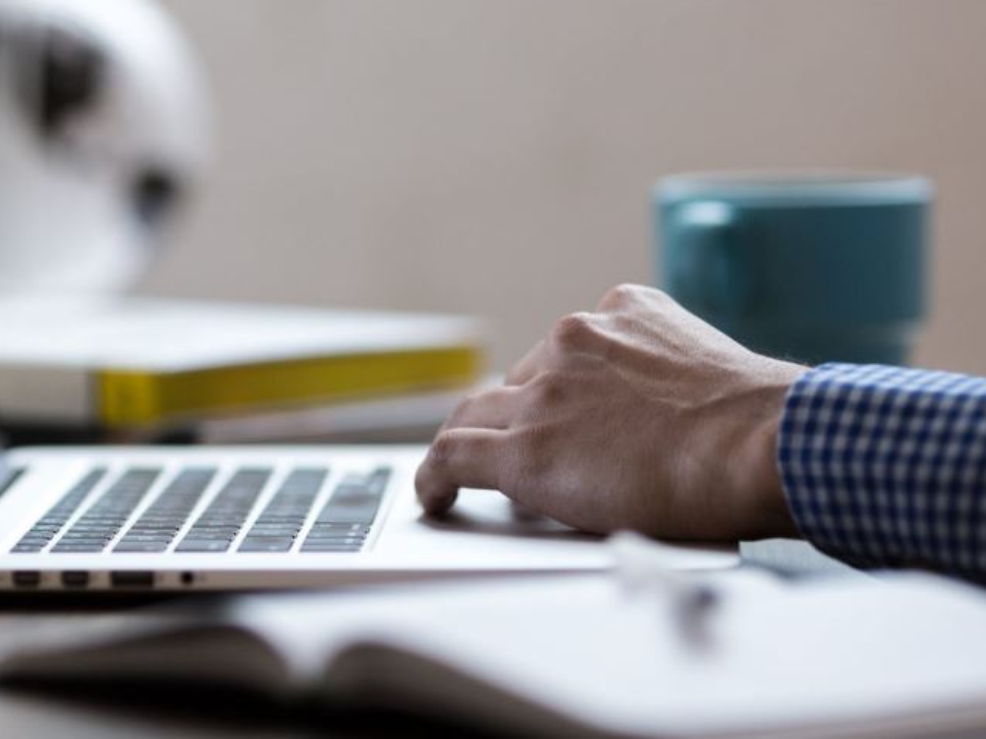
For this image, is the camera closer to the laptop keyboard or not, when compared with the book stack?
Yes.
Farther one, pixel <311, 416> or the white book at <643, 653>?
It would be pixel <311, 416>.
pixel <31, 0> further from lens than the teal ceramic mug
Yes.
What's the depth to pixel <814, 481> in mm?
Somewhere near 804mm.
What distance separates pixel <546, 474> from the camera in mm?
The depth is 848mm.
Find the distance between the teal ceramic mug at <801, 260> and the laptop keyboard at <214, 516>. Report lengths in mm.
About 245mm apart.
